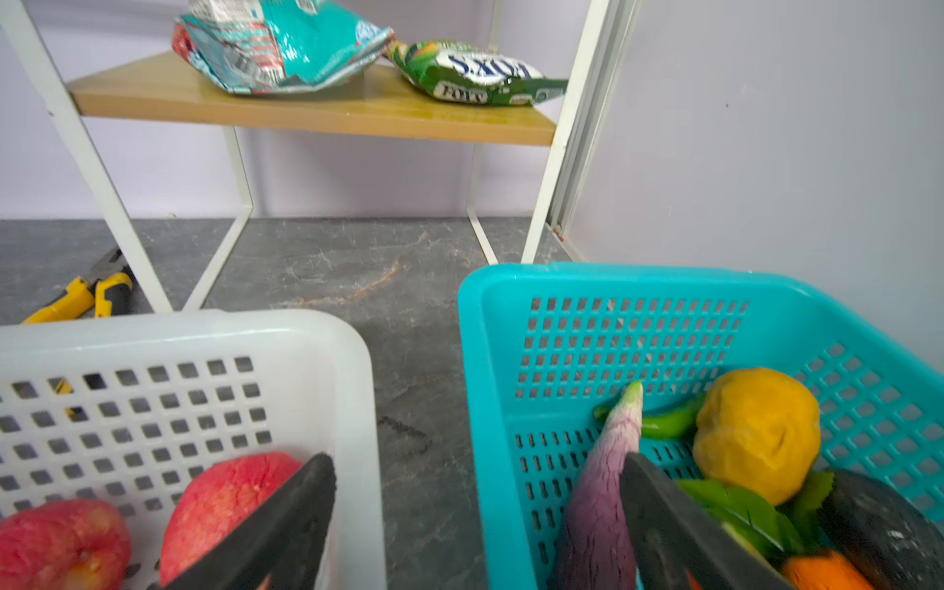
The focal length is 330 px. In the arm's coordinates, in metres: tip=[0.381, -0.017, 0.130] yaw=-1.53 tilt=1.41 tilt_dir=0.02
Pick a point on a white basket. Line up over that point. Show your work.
White basket: at (201, 388)
Spot straight below the gripper: (469, 495)
Error right in the image: about -0.113 m
Error up in the image: about 0.045 m
Image right, in the arm's axes = (cos(yaw), sin(yaw)) = (cos(-1.53), sin(-1.53)) = (0.041, -0.999)
Image up, in the arm's axes = (-sin(yaw), cos(yaw)) = (0.999, 0.041)
Move = error right * image right + error up * image up = -0.113 * (0.041, -0.999) + 0.045 * (0.999, 0.041) = (0.040, 0.115) m
Goal = tip + move = (0.381, -0.017) + (0.040, 0.115) = (0.421, 0.098) m
Length of the move = sqrt(0.040^2 + 0.115^2) = 0.122 m
Lined up before the move (within 0.02 m)? 0.122 >= 0.02, so no
